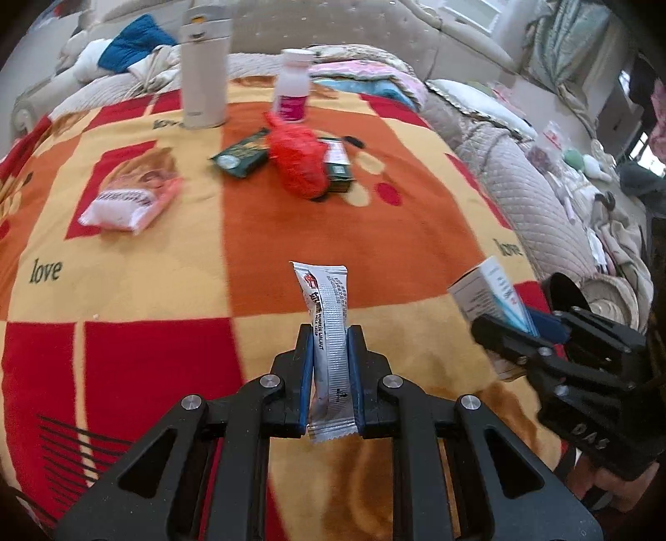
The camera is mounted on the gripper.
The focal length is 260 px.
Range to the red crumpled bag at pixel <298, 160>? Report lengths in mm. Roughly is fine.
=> 192
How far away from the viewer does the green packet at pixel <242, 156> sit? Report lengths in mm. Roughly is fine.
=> 225
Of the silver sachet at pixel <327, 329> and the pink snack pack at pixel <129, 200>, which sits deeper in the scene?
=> pink snack pack
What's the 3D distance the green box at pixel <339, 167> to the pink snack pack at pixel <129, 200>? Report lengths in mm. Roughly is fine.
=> 190
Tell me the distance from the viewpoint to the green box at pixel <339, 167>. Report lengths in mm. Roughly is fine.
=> 230
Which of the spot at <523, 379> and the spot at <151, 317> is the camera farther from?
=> spot at <523, 379>
